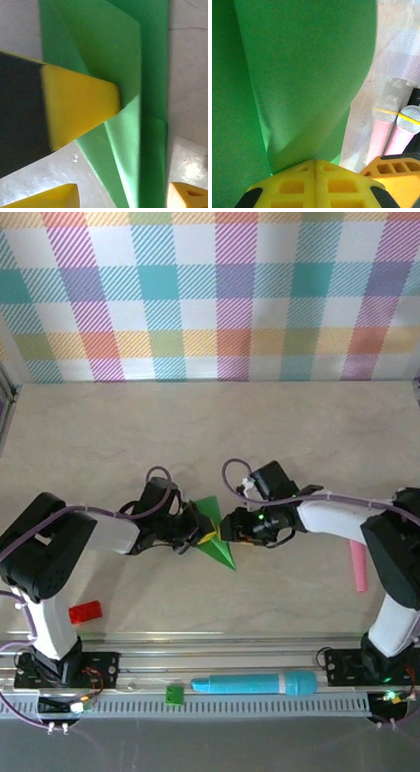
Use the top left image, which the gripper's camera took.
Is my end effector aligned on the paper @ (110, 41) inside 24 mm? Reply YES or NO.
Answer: NO
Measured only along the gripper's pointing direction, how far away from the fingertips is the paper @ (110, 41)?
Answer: 2.1 in.
